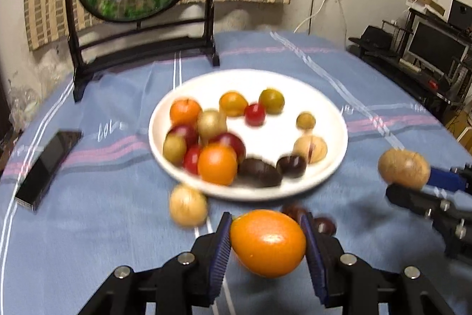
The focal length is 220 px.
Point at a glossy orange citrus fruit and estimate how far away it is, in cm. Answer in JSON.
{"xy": [268, 243], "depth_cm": 9.1}
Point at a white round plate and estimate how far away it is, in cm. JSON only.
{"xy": [334, 121], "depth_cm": 29.3}
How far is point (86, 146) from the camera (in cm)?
24.2
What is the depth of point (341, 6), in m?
1.063
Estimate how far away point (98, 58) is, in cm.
35.9
